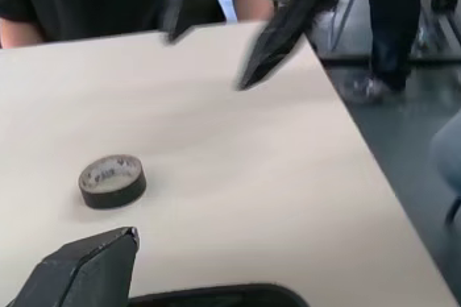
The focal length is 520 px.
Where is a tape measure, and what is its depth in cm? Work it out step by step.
Position in the image: (112, 181)
Endpoints: (80, 191), (143, 172)
Size in the image = sqrt((143 - 80)**2 + (191 - 172)**2) = 66 px
Physical size ~ 4.9 cm
Depth = focal length * physical size / size in the image = 520 * 4.9 / 66 = 38.6 cm
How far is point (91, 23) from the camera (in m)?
0.837
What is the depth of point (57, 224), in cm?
38.8
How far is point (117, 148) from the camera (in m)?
0.465
